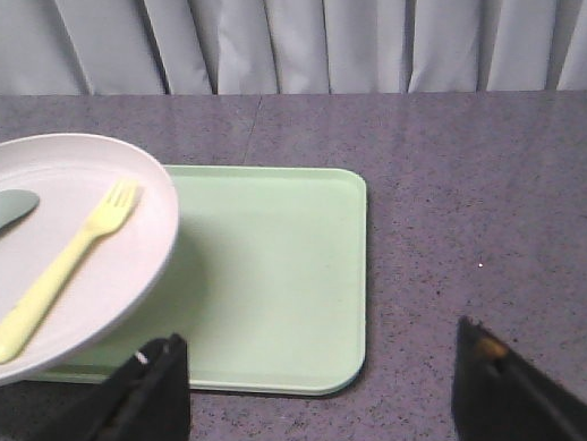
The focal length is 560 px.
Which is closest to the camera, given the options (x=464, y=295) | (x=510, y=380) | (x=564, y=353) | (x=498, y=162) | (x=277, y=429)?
(x=510, y=380)

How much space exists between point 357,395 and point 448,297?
117 mm

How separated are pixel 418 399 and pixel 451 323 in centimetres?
7.3

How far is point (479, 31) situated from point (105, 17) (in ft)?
1.504

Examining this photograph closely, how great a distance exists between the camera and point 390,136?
0.641 metres

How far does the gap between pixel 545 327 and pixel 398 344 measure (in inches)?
4.35

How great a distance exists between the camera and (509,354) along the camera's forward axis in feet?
0.322

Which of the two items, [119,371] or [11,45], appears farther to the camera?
[11,45]

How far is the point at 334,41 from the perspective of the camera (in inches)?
27.65

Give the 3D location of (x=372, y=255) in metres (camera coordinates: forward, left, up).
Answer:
(0.480, -0.068, -0.030)

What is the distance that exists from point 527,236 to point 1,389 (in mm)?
432

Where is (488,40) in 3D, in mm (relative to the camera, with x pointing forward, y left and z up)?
(689, -242, 223)

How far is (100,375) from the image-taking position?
38.8 centimetres

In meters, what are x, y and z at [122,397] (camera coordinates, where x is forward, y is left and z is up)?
(0.089, 0.027, -0.028)

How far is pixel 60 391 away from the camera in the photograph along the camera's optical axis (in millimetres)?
389

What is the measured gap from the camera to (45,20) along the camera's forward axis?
0.714m

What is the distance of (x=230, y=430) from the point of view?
1.173 ft

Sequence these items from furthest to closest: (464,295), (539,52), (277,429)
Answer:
(539,52), (464,295), (277,429)

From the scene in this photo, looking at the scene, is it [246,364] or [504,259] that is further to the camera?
[504,259]

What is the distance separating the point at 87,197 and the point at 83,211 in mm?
14

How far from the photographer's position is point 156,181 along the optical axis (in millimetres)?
441

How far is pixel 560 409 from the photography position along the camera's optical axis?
7.9 centimetres

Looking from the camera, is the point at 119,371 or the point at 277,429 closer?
the point at 119,371
